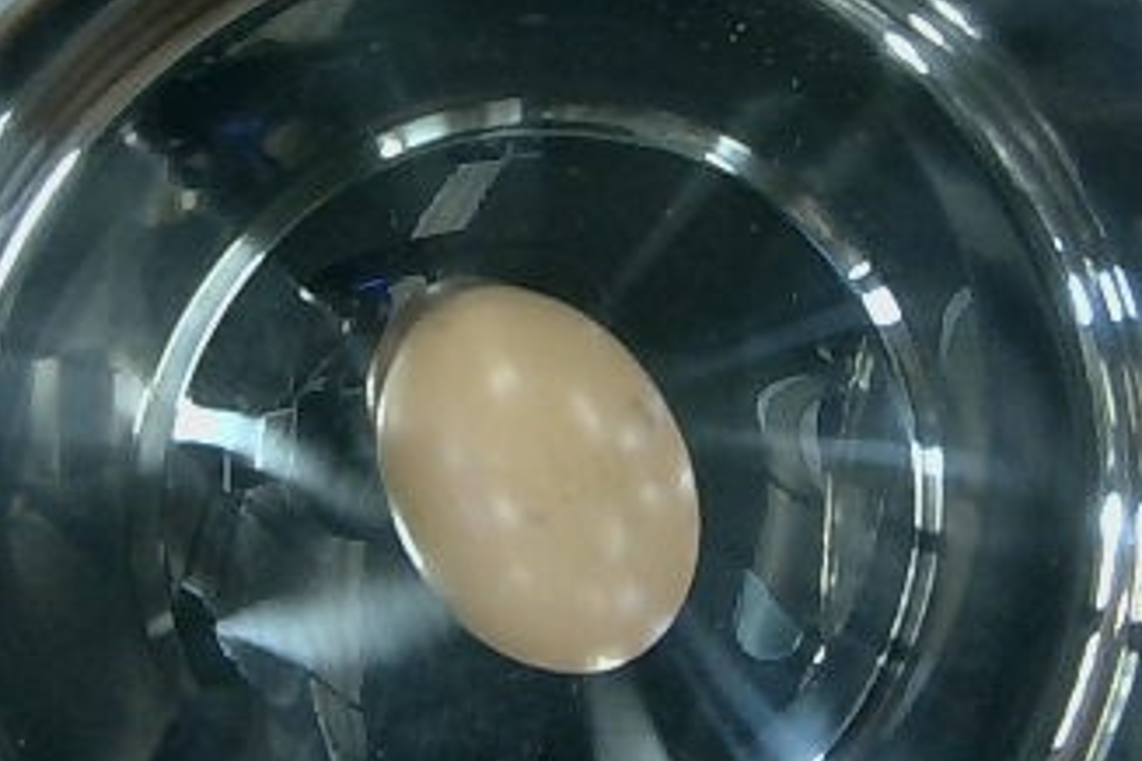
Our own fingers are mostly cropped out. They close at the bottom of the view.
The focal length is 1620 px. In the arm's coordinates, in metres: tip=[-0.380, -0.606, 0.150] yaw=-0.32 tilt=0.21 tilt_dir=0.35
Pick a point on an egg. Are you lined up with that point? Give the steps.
Egg: pixel (536, 469)
Spot straight below the gripper: (570, 572)
Error right in the image ≈ -0.005 m
Error up in the image ≈ 0.015 m
Image right, in the arm's axes = (cos(yaw), sin(yaw)) = (cos(-0.32), sin(-0.32)) = (0.949, -0.315)
Image up, in the arm's axes = (-sin(yaw), cos(yaw)) = (0.315, 0.949)
Move = error right × image right + error up × image up = -0.005 × (0.949, -0.315) + 0.015 × (0.315, 0.949) = (0.000, 0.016) m
New position = tip + move = (-0.380, -0.606) + (0.000, 0.016) = (-0.380, -0.590) m
Length of the move = √(0.000² + 0.016²) = 0.016 m
Lined up (within 0.02 m)? 0.016 < 0.02, so yes
